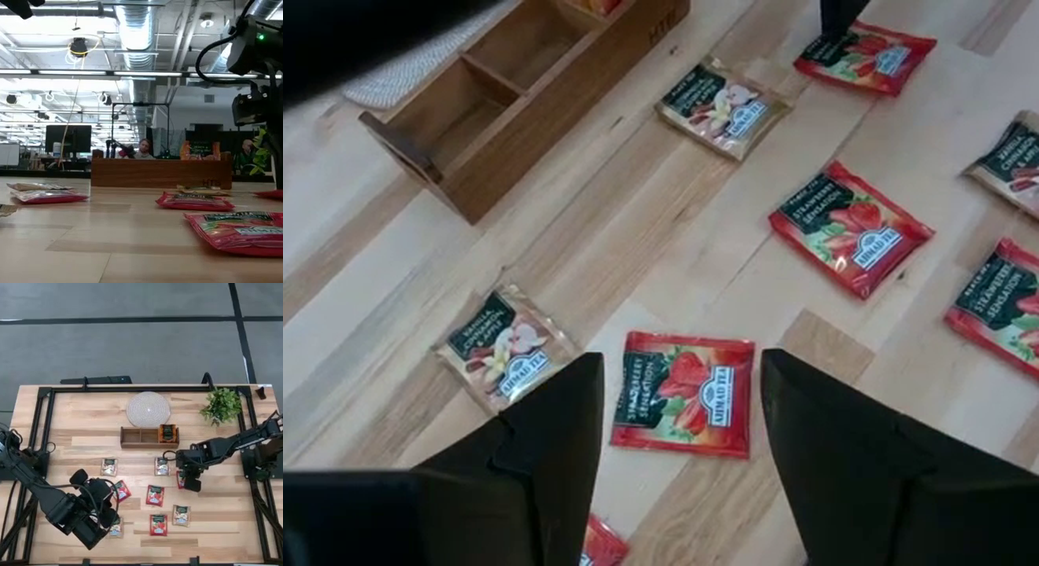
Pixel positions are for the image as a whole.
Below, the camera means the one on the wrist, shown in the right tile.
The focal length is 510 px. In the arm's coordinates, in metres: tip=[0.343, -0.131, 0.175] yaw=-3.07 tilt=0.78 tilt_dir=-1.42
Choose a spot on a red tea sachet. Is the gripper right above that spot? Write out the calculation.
Red tea sachet: at (682, 392)
Going straight down, the gripper lands at: (686, 463)
Offset right in the picture: about -0.001 m
Offset up in the picture: about 0.038 m
Picture right, in the arm's axes = (cos(yaw), sin(yaw)) = (cos(-3.07), sin(-3.07)) = (-0.997, -0.072)
Picture up, in the arm's axes = (-sin(yaw), cos(yaw)) = (0.072, -0.997)
Move = offset right * picture right + offset up * picture up = -0.001 * (-0.997, -0.072) + 0.038 * (0.072, -0.997) = (0.004, -0.038) m
Goal = tip + move = (0.343, -0.131) + (0.004, -0.038) = (0.347, -0.169) m
Length of the move = sqrt(0.004^2 + (-0.038)^2) = 0.038 m
Lined up (within 0.02 m)? 0.038 >= 0.02, so no
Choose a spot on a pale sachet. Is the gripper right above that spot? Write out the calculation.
Pale sachet: at (505, 346)
Going straight down, the gripper lands at: (686, 463)
Offset right in the picture: about -0.105 m
Offset up in the picture: about 0.068 m
Picture right, in the arm's axes = (cos(yaw), sin(yaw)) = (cos(-3.07), sin(-3.07)) = (-0.997, -0.072)
Picture up, in the arm's axes = (-sin(yaw), cos(yaw)) = (0.072, -0.997)
Move = offset right * picture right + offset up * picture up = -0.105 * (-0.997, -0.072) + 0.068 * (0.072, -0.997) = (0.110, -0.060) m
Goal = tip + move = (0.343, -0.131) + (0.110, -0.060) = (0.453, -0.191) m
Length of the move = sqrt(0.110^2 + (-0.060)^2) = 0.125 m
Lined up (within 0.02 m)? 0.125 >= 0.02, so no
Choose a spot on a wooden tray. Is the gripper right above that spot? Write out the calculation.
Wooden tray: at (511, 97)
Going straight down, the gripper lands at: (686, 463)
Offset right in the picture: about -0.111 m
Offset up in the picture: about 0.240 m
Picture right, in the arm's axes = (cos(yaw), sin(yaw)) = (cos(-3.07), sin(-3.07)) = (-0.997, -0.072)
Picture up, in the arm's axes = (-sin(yaw), cos(yaw)) = (0.072, -0.997)
Move = offset right * picture right + offset up * picture up = -0.111 * (-0.997, -0.072) + 0.240 * (0.072, -0.997) = (0.128, -0.231) m
Goal = tip + move = (0.343, -0.131) + (0.128, -0.231) = (0.471, -0.362) m
Length of the move = sqrt(0.128^2 + (-0.231)^2) = 0.264 m
Lined up (within 0.02 m)? 0.264 >= 0.02, so no
